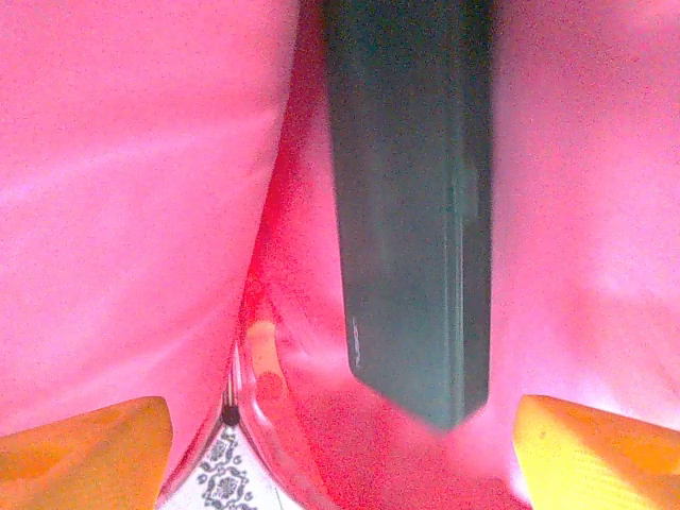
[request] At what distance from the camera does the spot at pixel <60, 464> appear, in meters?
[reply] approximately 0.063 m
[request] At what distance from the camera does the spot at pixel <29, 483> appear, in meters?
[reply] approximately 0.059 m
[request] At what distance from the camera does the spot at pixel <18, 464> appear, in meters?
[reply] approximately 0.069 m
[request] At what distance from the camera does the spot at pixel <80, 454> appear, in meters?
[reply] approximately 0.066 m
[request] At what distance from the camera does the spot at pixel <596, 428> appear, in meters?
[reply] approximately 0.074 m
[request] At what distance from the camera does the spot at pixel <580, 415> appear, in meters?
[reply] approximately 0.079 m
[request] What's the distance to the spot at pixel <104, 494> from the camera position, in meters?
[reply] approximately 0.069 m
